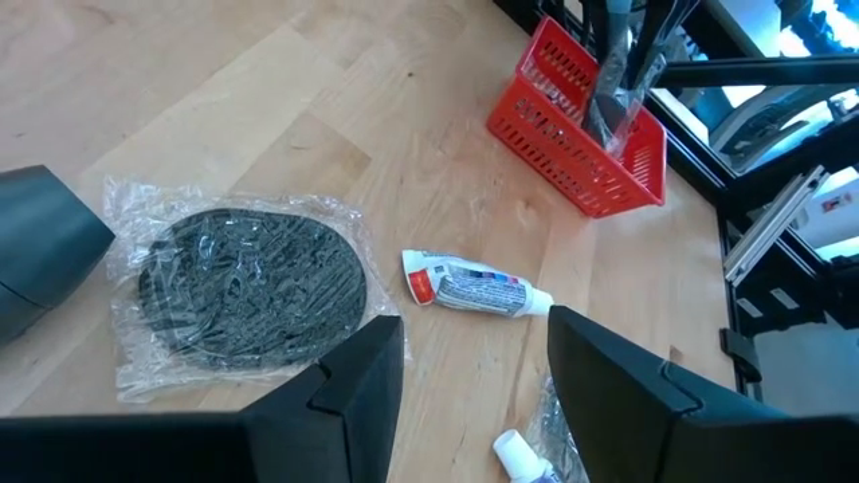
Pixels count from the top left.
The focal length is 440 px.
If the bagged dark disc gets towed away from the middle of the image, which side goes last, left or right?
right
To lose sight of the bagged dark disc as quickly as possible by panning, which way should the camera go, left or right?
right
